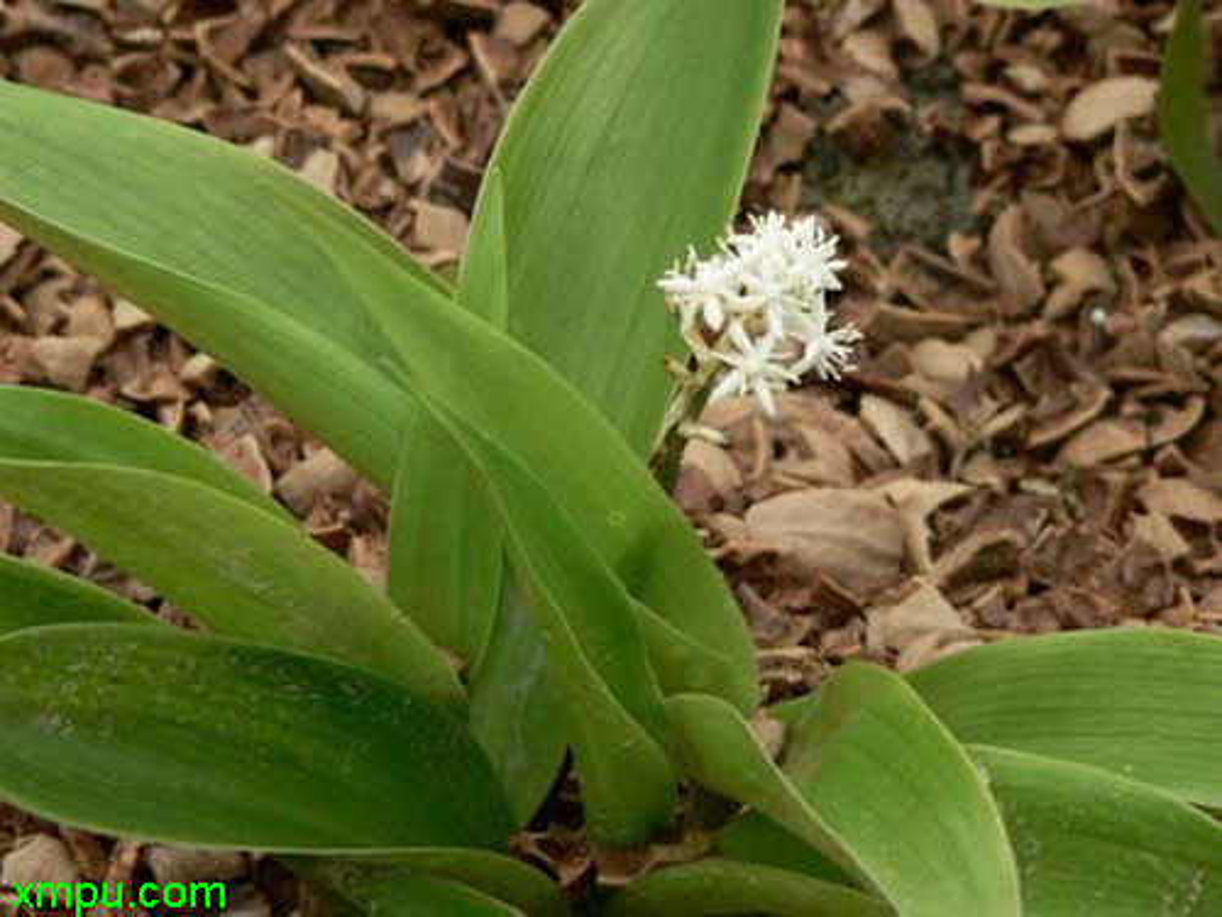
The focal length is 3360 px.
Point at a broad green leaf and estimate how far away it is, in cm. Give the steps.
Position in the image: (553, 453)
Endpoints: (289, 204), (753, 703)
Size in the image = sqrt((753 - 289)**2 + (703 - 204)**2) = 681 px
Physical size ~ 11.4 cm
Distance = focal length * physical size / size in the image = 3360 * 11.4 / 681 = 56.2 cm
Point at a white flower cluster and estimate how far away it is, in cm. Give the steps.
Position in the image: (763, 309)
Endpoints: (744, 394), (783, 216)
Size in the image = sqrt((783 - 744)**2 + (394 - 216)**2) = 182 px
Physical size ~ 3.0 cm
Distance = focal length * physical size / size in the image = 3360 * 3.0 / 182 = 55.4 cm
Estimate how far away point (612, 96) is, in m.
0.63
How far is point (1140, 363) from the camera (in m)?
0.81
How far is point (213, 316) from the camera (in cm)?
57.6
